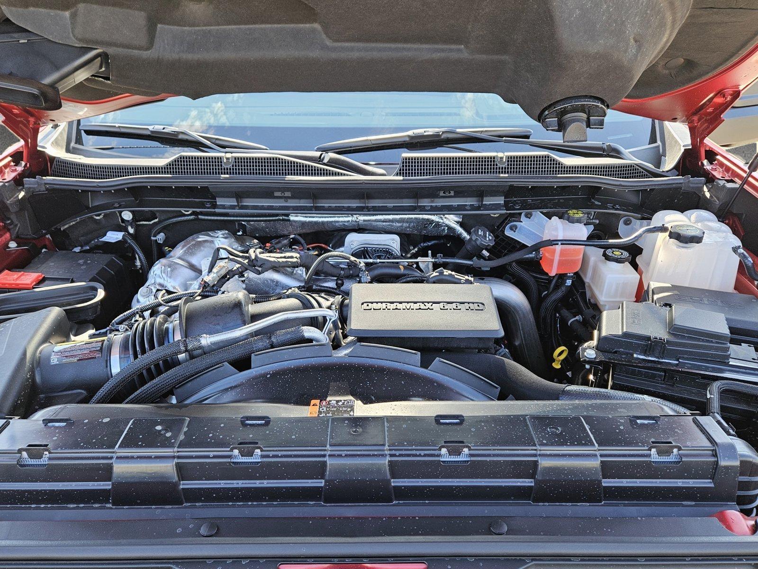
What is the distance between the camera and the windshield?
=> 1.84m
The cowl vent grille at pixel (324, 170) — depth?
=> 1.63m
Length of the windshield?
=> 1.57m
